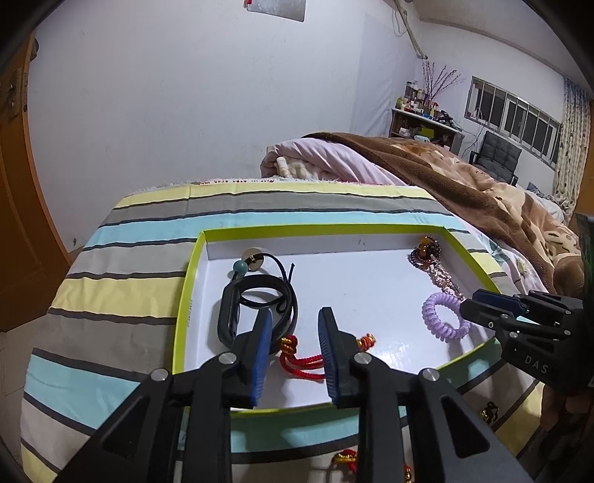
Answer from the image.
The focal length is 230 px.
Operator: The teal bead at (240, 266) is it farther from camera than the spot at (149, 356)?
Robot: Yes
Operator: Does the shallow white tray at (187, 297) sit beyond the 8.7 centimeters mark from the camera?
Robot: Yes
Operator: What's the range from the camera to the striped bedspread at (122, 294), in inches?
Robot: 6.5
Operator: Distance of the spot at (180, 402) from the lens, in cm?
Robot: 6.2
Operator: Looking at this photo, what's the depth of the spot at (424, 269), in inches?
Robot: 8.7
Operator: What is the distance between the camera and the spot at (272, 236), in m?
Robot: 0.209
